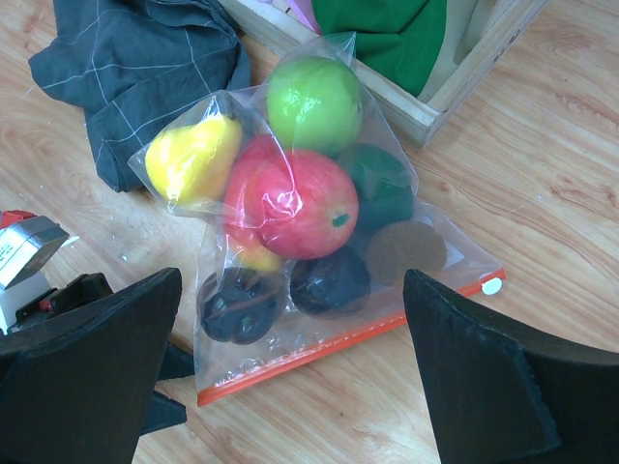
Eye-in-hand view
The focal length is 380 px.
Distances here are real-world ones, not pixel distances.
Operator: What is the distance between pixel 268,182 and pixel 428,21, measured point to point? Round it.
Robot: 10 inches.
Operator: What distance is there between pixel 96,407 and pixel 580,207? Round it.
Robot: 15 inches.
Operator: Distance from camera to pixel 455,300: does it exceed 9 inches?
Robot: No.
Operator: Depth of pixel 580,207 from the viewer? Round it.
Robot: 13 inches.
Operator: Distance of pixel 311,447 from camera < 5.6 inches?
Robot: No.
